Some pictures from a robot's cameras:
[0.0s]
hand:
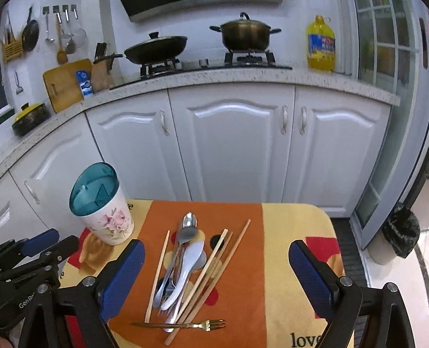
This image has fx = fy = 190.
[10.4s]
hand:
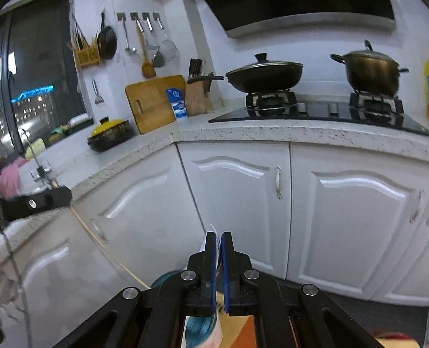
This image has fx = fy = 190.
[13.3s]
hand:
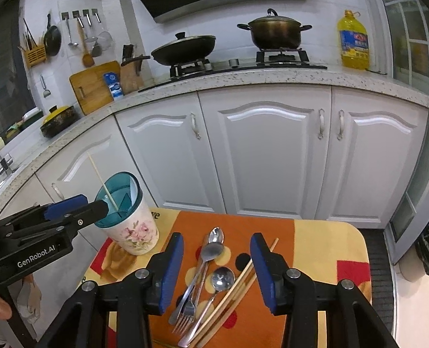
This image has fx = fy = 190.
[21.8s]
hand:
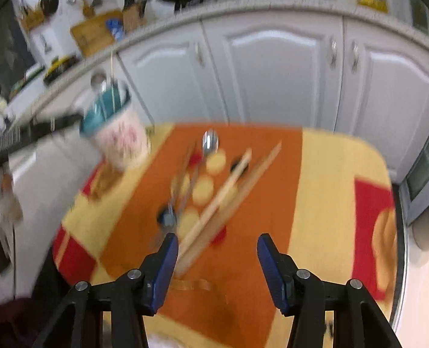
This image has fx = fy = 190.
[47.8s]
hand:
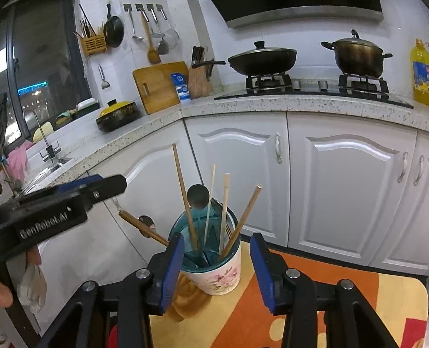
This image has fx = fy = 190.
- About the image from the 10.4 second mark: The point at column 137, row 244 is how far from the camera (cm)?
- 63.4 centimeters
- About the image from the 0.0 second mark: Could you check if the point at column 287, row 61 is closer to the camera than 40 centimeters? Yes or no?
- no
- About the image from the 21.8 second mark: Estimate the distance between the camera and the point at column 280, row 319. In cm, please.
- 13.5 centimeters
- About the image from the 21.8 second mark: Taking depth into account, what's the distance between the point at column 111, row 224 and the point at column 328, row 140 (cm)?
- 39.0 centimeters
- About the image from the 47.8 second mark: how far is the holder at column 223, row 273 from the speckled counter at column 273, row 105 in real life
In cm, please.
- 48.4 centimeters
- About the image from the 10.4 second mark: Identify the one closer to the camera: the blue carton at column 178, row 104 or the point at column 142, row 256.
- the point at column 142, row 256
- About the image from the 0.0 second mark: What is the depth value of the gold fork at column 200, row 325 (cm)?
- 20.8 centimeters
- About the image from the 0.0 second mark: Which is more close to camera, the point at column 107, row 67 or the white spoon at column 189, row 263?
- the white spoon at column 189, row 263
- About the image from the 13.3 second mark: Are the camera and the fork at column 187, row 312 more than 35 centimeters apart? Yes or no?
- no
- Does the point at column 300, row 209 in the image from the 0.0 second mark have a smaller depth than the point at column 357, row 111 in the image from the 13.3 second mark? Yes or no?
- yes
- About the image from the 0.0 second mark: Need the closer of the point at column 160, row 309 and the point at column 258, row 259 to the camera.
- the point at column 160, row 309
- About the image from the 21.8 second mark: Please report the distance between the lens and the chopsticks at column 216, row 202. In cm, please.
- 24.5 centimeters
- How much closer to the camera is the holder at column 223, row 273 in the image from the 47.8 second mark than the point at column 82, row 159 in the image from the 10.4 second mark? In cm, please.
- 62.9 centimeters
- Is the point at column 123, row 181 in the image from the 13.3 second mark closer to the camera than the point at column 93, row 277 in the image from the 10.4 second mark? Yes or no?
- yes
